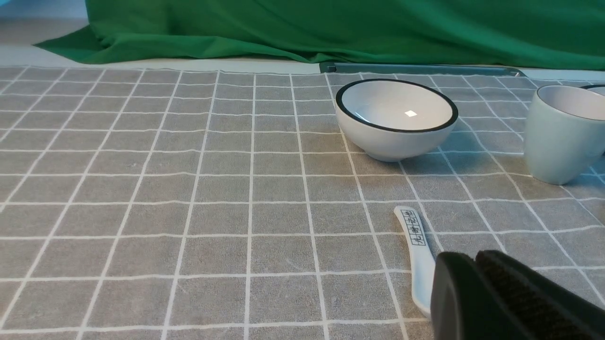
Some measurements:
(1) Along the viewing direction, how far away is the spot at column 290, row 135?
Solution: 46.2 cm
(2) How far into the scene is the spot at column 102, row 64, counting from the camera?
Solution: 59.9 cm
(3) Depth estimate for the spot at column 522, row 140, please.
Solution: 47.2 cm
